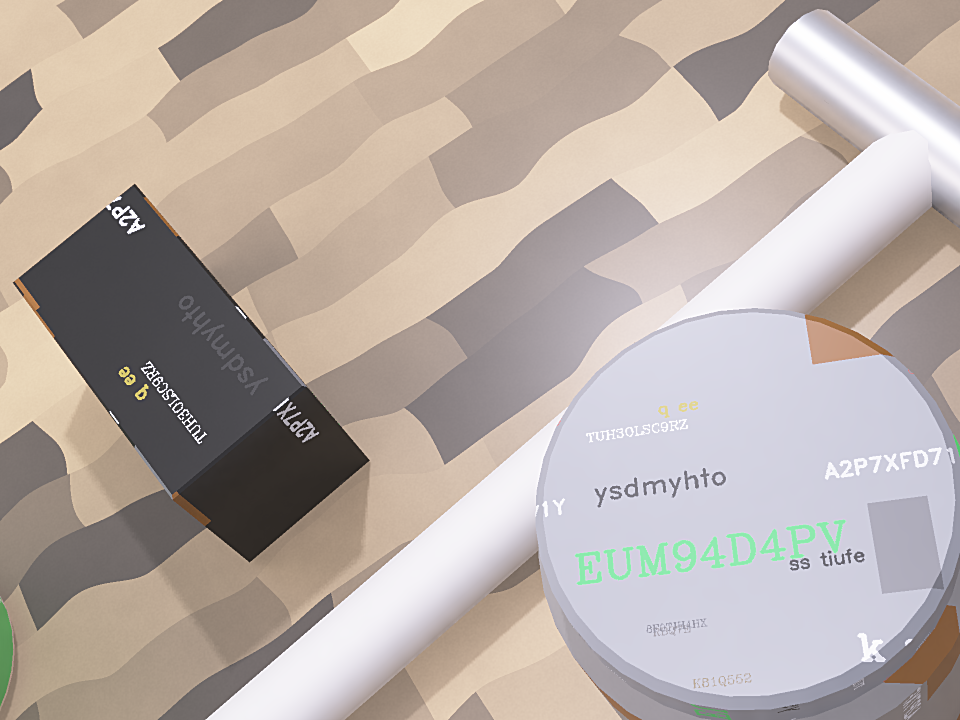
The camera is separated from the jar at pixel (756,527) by 284 millimetres.
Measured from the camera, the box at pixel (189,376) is 424 millimetres away.
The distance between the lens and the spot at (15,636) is 466 millimetres.
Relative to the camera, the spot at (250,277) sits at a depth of 502 millimetres.
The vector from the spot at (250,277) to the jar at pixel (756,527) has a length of 260 millimetres.
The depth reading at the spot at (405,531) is 448 millimetres.
